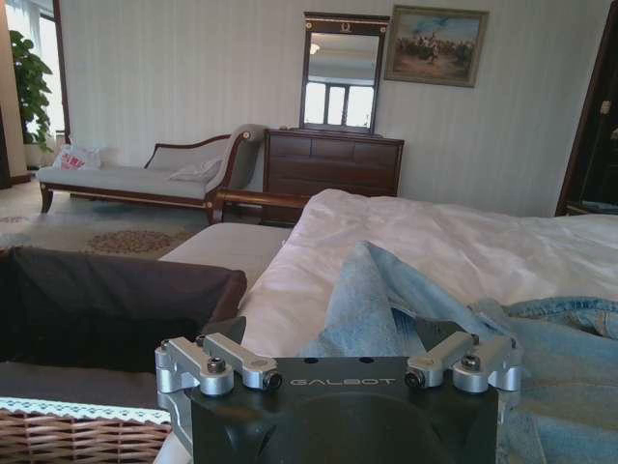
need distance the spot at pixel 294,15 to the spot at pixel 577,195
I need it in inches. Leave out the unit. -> 118.4
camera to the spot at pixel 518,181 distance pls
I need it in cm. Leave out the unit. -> 356.6
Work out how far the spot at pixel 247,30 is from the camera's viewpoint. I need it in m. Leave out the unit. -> 3.432
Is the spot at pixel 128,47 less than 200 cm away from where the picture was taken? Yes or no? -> No.
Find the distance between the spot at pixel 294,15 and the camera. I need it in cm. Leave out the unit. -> 337.2
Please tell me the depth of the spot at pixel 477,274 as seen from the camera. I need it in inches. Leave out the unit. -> 34.1
